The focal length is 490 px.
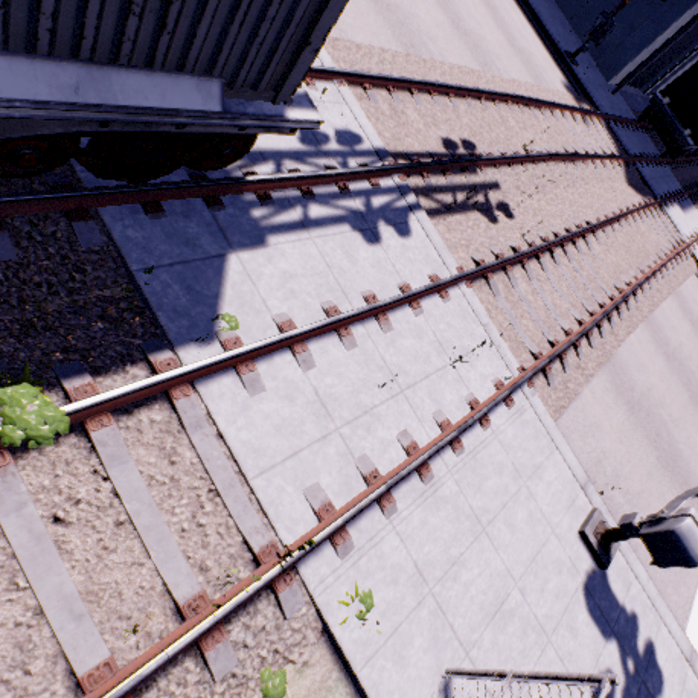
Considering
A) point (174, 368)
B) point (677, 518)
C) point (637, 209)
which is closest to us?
point (174, 368)

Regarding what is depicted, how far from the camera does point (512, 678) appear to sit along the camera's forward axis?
4390 mm

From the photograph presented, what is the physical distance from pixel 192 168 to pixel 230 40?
6.17 ft

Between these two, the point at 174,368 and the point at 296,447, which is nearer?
the point at 174,368

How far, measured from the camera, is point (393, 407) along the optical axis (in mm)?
6437

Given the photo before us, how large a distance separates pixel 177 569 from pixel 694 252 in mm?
21715

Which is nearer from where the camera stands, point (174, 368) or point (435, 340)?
point (174, 368)

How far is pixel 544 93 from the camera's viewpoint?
16660 mm

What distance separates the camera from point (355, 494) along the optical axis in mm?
5566

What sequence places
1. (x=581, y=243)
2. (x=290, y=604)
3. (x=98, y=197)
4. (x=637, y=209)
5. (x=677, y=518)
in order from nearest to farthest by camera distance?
(x=290, y=604)
(x=98, y=197)
(x=677, y=518)
(x=581, y=243)
(x=637, y=209)

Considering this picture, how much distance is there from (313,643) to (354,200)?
6134 mm

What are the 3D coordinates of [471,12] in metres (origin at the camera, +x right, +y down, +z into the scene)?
(4.14, -11.17, 16.10)

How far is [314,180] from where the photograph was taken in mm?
7452

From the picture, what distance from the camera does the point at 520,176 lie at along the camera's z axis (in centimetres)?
1236

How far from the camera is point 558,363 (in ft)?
30.5

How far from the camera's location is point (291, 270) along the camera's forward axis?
6.53 meters

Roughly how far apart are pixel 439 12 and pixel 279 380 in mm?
13921

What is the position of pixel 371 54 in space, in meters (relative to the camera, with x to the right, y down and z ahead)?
(0.52, -6.34, 10.63)

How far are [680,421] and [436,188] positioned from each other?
8746 millimetres

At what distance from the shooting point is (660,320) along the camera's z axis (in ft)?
45.8

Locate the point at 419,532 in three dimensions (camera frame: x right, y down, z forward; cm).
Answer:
(87, 222, 579)

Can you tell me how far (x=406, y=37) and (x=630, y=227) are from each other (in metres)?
9.36

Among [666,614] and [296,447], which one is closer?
[296,447]
